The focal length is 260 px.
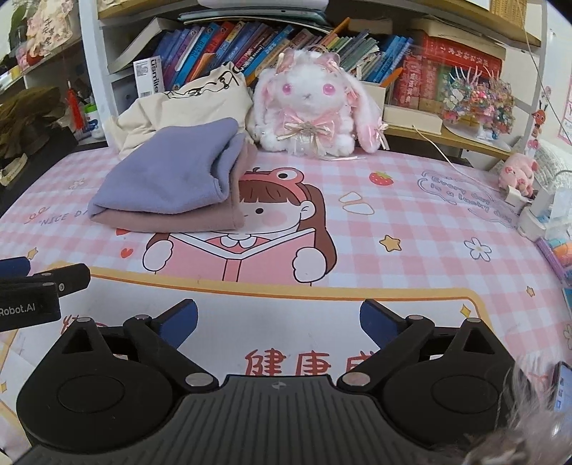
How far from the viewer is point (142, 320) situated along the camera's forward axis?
0.085 m

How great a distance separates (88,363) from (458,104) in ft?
2.011

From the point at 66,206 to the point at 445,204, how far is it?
599 mm

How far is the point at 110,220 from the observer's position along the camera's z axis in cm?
28.0

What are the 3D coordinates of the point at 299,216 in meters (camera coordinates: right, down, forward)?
(0.026, -0.025, 0.307)

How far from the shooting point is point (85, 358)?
0.171 feet

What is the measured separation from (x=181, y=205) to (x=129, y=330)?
0.193 m

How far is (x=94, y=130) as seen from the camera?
54.9 cm

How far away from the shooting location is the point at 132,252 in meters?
0.269

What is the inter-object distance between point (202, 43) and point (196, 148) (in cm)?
29.8

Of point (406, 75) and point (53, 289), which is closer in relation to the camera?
point (53, 289)

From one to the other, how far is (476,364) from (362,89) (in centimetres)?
40.3

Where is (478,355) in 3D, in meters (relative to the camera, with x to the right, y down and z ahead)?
(0.055, 0.032, 0.052)

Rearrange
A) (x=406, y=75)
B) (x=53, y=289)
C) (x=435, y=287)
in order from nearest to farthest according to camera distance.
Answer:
1. (x=53, y=289)
2. (x=435, y=287)
3. (x=406, y=75)

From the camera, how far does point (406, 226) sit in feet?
0.957

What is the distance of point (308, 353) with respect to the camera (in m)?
0.189

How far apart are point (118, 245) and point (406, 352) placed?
0.310 meters

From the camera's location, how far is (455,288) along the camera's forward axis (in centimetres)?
22.3

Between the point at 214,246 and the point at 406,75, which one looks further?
the point at 406,75

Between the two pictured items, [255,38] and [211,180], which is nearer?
[211,180]

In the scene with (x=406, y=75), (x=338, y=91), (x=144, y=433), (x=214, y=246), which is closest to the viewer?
(x=144, y=433)

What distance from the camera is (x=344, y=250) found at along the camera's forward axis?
10.46 inches

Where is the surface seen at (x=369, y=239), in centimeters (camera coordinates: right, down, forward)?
(10.0, 0.1, 27.6)
